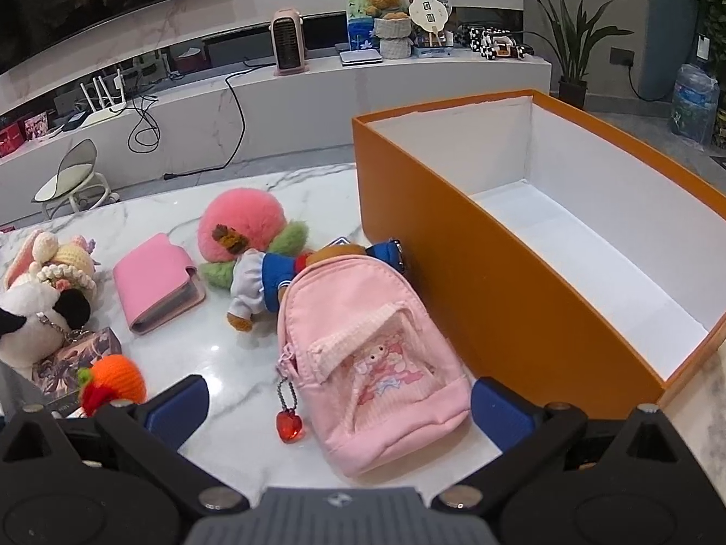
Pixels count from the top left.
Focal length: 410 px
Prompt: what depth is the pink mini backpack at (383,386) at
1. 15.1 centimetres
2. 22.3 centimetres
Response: 2

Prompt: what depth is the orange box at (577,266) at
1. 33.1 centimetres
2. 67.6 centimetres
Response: 1

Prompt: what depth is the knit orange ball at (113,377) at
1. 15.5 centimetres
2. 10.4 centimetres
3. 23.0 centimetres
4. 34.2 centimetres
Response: 3

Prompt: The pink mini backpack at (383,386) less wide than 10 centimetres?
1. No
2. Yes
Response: 2

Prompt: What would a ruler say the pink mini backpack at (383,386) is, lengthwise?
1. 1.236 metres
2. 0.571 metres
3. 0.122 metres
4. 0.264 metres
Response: 3

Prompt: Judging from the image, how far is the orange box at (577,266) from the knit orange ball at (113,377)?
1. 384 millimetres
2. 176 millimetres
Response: 1

